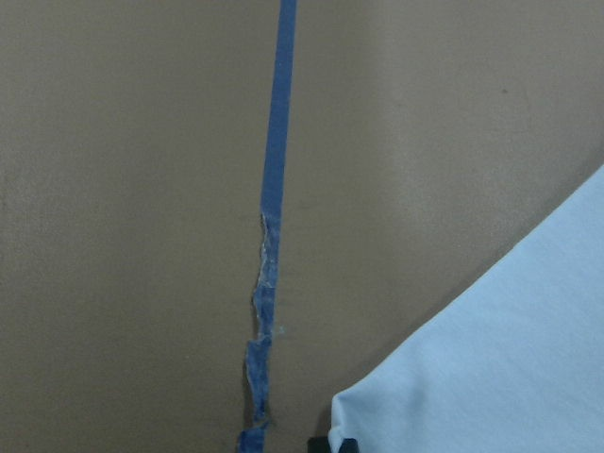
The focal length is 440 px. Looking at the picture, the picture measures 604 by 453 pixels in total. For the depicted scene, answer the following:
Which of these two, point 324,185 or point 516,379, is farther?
point 324,185

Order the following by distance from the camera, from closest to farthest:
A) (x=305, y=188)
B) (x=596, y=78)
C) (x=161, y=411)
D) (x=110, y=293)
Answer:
1. (x=161, y=411)
2. (x=110, y=293)
3. (x=305, y=188)
4. (x=596, y=78)

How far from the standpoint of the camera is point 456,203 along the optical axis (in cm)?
20.5

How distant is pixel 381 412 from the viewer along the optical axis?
6.37 inches

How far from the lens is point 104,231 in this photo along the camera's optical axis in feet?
0.643

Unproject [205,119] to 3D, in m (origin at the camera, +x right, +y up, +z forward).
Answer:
(-0.050, 0.056, 0.226)

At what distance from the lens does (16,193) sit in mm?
204

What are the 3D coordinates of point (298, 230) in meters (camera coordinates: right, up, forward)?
(-0.002, -0.001, 0.197)

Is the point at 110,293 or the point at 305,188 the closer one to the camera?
the point at 110,293

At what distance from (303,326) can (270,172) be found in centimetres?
7.6

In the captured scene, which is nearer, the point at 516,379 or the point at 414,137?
the point at 516,379

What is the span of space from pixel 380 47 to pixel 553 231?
136 millimetres

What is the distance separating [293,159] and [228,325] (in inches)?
3.38

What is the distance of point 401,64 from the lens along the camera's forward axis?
0.803 ft

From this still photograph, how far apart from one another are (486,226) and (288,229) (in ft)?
0.295

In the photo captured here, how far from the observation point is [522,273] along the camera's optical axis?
0.189 m

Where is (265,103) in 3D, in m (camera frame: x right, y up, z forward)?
(-0.019, 0.066, 0.231)

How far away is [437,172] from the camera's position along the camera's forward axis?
0.697ft

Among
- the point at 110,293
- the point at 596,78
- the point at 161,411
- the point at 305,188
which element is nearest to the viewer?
the point at 161,411

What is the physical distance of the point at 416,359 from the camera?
17.1 cm

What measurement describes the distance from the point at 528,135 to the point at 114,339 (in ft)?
0.710

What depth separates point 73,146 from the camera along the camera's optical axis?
21.7cm

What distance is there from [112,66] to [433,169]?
0.594ft
